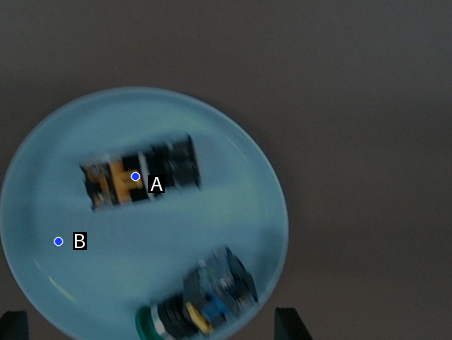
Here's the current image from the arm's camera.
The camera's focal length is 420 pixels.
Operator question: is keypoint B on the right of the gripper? No
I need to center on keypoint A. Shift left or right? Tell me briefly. Left!
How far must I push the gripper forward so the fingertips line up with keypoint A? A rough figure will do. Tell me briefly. Estimated 78 mm.
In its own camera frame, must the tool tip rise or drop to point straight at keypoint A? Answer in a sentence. It has to go up to point at keypoint A.
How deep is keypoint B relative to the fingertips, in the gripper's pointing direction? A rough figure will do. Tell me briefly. 126 mm in the pointing direction.
